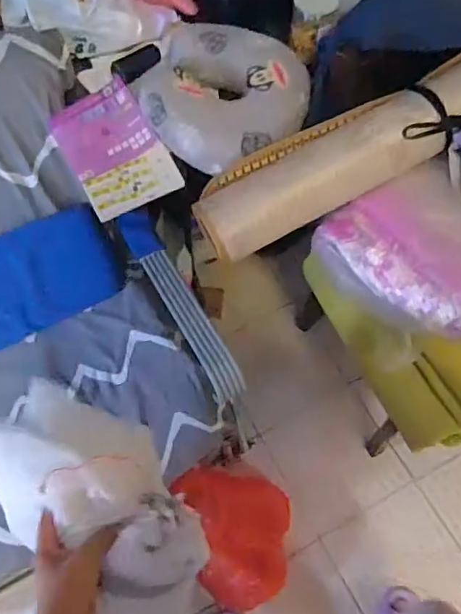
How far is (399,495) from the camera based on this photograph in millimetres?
1377

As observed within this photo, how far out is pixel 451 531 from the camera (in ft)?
4.342

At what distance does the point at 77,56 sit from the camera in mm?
986

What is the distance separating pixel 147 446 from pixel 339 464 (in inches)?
34.32

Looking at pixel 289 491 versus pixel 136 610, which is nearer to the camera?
pixel 136 610

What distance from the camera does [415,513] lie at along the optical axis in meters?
1.354

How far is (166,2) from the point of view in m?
1.012

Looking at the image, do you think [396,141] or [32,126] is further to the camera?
[32,126]

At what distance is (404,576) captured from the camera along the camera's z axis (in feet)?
4.322

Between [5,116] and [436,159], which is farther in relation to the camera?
[5,116]

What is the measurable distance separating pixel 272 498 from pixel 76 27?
3.522 feet

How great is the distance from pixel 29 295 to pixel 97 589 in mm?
744

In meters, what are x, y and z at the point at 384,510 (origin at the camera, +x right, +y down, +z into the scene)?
(0.377, 0.503, 1.374)

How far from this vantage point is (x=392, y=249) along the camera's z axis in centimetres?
82.2

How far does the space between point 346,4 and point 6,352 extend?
0.984 m

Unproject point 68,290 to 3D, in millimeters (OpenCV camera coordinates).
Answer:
(-361, -37, 1165)

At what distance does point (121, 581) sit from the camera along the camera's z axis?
0.541m

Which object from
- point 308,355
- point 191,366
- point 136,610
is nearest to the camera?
point 136,610

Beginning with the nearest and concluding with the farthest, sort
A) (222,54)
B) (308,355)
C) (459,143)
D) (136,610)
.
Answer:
(136,610), (459,143), (222,54), (308,355)

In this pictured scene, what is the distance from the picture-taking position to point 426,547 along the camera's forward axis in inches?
52.00

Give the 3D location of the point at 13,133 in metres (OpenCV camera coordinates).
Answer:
(-0.401, -0.319, 0.957)

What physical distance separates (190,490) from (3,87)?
2.860ft

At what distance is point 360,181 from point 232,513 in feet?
2.544
